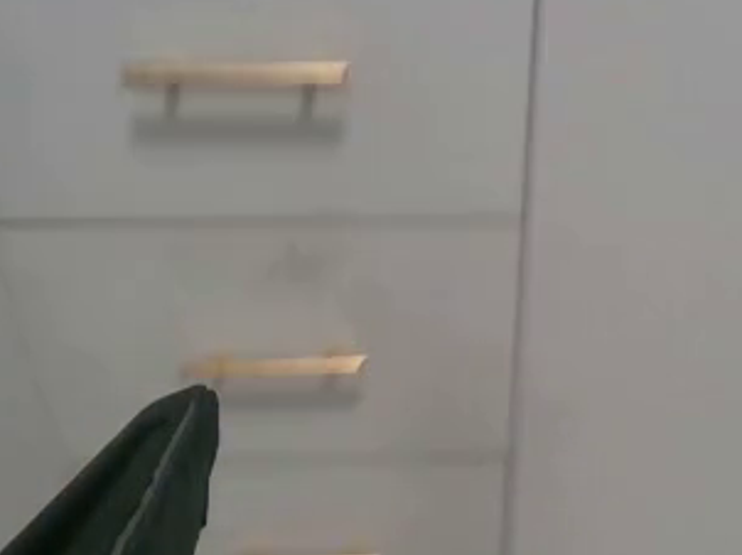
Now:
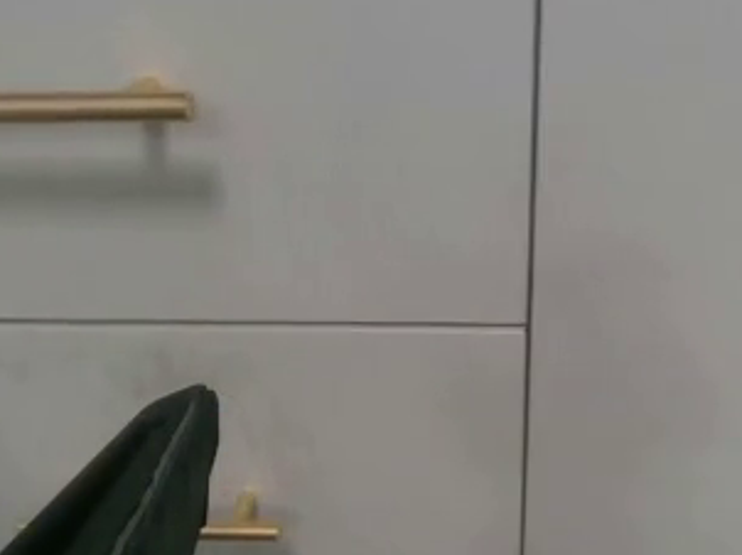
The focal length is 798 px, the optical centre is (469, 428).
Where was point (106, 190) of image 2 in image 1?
[275, 129]
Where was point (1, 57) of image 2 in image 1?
[228, 49]
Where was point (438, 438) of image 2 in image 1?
[461, 293]
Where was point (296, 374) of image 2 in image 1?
[375, 250]
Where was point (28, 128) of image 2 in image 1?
[235, 91]
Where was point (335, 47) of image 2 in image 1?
[419, 45]
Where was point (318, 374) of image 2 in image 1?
[389, 249]
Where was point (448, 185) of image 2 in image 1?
[475, 124]
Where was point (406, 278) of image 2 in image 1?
[448, 182]
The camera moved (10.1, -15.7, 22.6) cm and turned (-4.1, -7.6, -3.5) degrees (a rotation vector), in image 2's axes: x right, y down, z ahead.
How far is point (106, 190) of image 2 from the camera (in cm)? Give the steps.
Match in image 1: (275, 129)
Lens distortion: small
Without the rotation = (275, 129) rotated by (4.1, 7.6, 3.5) degrees = (400, 61)
Disparity in x = 400 - 106 = 294 px
Pixels from centre = 400 - 469 = -69 px
Depth = (focal length × move right - pixels from centre × move ahead) / disparity = (798 × 10.1 - (-69) × 22.6) / 294 = (8059.8 - (-1559.4)) / 294 = 9619.2 / 294 = 32.7 cm
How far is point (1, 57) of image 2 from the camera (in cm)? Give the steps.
Match in image 1: (228, 49)
Lens distortion: too large to triangulate
Depth ≈ 29.2 cm
